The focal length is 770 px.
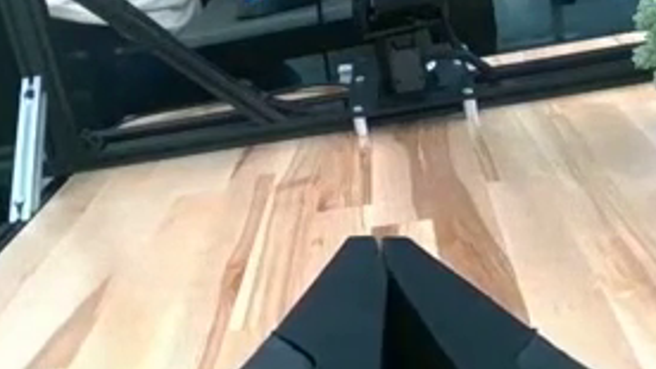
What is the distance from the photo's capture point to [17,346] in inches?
19.33

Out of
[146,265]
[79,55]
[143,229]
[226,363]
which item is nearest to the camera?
[226,363]

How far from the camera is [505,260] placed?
479 millimetres

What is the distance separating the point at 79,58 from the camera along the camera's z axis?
0.80 m

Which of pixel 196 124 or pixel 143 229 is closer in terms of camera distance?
pixel 143 229

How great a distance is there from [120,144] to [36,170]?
9.8 cm

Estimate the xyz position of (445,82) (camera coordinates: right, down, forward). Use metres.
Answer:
(0.113, -0.099, 0.741)

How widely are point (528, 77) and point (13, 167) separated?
525 mm

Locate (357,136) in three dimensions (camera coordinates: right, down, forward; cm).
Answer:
(2.8, -4.6, 73.1)

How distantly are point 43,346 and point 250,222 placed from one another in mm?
180

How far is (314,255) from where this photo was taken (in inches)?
20.81

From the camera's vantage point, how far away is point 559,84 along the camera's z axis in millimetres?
732

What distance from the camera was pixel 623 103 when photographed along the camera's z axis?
0.68 meters

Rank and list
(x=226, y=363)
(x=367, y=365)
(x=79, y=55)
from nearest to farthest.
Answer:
(x=367, y=365) < (x=226, y=363) < (x=79, y=55)

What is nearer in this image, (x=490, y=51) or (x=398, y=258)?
(x=398, y=258)

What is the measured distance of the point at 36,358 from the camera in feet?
1.56

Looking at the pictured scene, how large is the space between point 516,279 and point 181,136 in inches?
17.01

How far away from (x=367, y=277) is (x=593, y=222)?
439mm

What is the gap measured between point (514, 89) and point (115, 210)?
0.39 m

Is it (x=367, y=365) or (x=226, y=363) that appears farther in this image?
(x=226, y=363)

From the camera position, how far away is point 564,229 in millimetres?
499

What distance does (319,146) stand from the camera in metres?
0.72

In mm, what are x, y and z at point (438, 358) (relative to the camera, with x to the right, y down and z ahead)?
(10, 16, 75)
